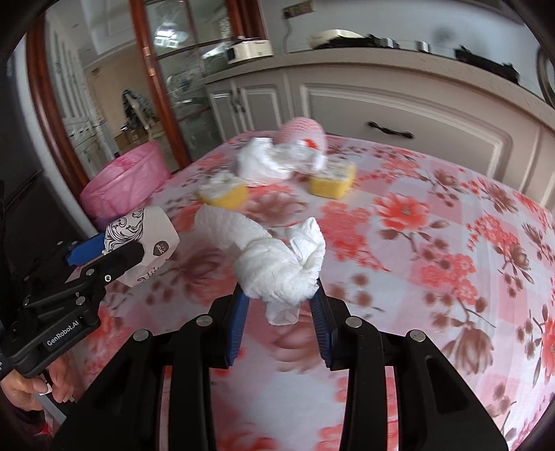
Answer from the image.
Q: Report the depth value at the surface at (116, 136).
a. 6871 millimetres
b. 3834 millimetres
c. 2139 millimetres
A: b
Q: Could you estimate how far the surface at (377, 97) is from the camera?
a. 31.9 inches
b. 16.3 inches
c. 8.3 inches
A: b
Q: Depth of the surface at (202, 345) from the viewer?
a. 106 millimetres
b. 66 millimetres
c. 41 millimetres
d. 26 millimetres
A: b
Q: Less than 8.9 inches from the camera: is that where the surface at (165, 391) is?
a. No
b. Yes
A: b
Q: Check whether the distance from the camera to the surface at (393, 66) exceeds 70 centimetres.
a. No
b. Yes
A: a
